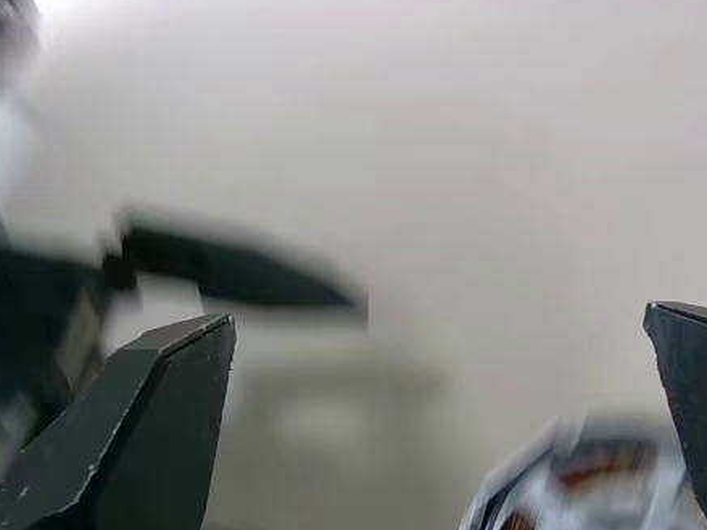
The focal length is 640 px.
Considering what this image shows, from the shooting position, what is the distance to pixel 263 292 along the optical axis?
195mm

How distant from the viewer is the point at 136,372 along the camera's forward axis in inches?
2.93

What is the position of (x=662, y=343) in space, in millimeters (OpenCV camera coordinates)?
(49, 12, 98)

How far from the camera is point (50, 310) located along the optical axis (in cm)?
14.0

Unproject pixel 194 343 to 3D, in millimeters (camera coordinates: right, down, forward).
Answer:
(-21, 11, 86)

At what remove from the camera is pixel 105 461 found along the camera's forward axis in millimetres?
63

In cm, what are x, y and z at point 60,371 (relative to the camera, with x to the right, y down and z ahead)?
(-6.2, 2.3, 13.5)

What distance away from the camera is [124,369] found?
0.247 feet

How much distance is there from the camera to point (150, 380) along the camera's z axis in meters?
0.073

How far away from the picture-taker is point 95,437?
0.065 meters

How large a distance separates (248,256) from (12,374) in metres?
0.083

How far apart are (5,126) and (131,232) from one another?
7.7 cm

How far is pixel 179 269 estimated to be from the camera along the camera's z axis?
19.7 centimetres

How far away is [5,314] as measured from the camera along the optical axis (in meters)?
0.135
